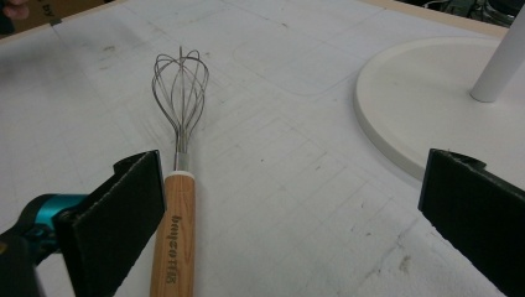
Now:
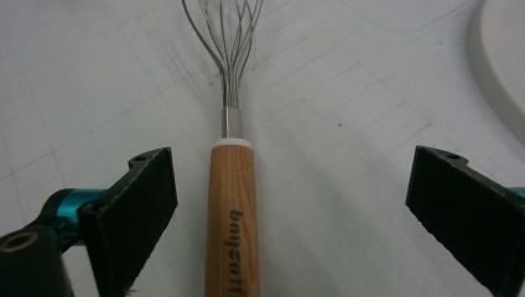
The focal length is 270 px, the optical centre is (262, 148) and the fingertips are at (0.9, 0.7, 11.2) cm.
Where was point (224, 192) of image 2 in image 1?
[169, 204]
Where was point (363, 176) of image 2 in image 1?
[276, 192]
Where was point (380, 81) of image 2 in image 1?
[292, 128]
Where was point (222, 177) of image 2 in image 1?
[168, 195]
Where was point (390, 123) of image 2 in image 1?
[298, 155]
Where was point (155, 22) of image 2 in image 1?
[135, 105]
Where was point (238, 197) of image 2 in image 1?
[179, 207]
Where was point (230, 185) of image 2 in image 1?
[174, 200]
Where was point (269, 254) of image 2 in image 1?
[205, 252]
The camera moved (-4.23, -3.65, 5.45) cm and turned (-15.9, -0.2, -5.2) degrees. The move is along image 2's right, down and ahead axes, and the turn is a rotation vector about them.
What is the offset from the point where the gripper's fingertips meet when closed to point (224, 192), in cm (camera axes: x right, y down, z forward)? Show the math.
Same point in image 1: (169, 204)
Lens distortion: small
Corrected for the turn = (169, 204) rotated by (15.9, 0.2, 5.2) degrees = (170, 120)
Shift in y = 120 - 192 = -72 px
Pixels from centre = 120 - 148 = -28 px
Depth = (focal length · move down - pixels from centre · move ahead) / shift = (270 · (-3.65) - (-28) · 5.45) / (-72) = (-985.5 - (-152.6)) / (-72) = -832.9 / (-72) = 11.6 cm
Right of the camera = (x - centre x) · depth / focal length = (224 - 262) · 11.6 / 270 = -1.6 cm
Down from the camera = (y - centre y) · depth / focal length = (192 - 148) · 11.6 / 270 = 1.9 cm
Offset = (right, down, depth) - fingertips = (-1.6, 1.9, 11.6) - (0.9, 0.7, 11.2) = (-2.5, 1.2, 0.4) cm
Would closing now pinch that exact spot? maybe
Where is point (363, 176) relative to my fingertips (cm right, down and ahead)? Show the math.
Same point in image 1: (276, 192)
Lens distortion: small
Corrected for the turn = (276, 192) rotated by (15.9, 0.2, 5.2) degrees = (276, 118)
Shift in x = 276 - 363 = -87 px
Pixels from centre = 276 - 262 = 14 px
Depth = (focal length · move right - pixels from centre · move ahead) / shift = (270 · (-4.23) - 14 · 5.45) / (-87) = (-1142.1 - 76.3) / (-87) = -1218.4 / (-87) = 14.0 cm
Right of the camera = (x - centre x) · depth / focal length = (363 - 262) · 14.0 / 270 = 5.2 cm
Down from the camera = (y - centre y) · depth / focal length = (176 - 148) · 14.0 / 270 = 1.5 cm
Offset = (right, down, depth) - fingertips = (5.2, 1.5, 14.0) - (0.9, 0.7, 11.2) = (4.3, 0.8, 2.8) cm
Would closing now pinch that exact spot? no
